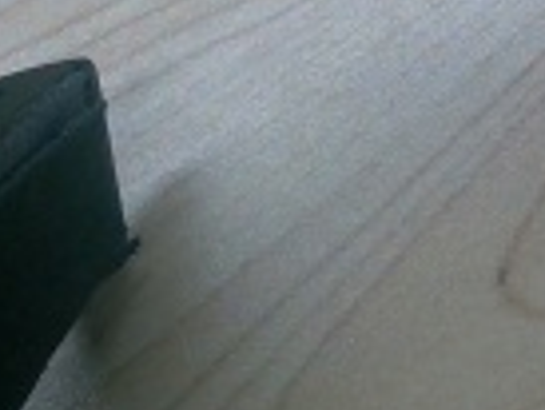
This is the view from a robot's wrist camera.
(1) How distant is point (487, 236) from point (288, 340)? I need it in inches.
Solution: About 1.0 in
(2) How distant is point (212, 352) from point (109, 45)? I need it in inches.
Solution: About 1.6 in
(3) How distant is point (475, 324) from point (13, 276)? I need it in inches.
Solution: About 1.8 in
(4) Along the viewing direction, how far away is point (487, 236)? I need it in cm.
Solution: About 9.5 cm
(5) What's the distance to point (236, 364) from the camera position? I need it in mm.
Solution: About 98 mm
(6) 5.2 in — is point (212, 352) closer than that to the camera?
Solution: Yes
